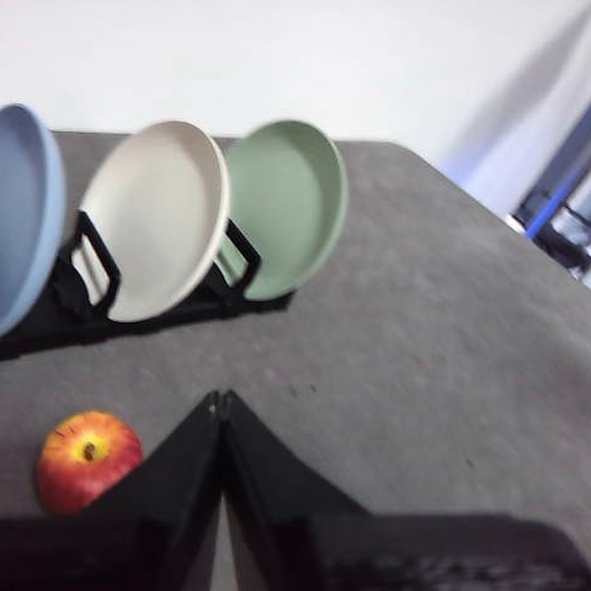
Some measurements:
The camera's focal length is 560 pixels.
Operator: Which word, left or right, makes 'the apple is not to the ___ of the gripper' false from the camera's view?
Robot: left
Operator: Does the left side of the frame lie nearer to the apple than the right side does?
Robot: yes
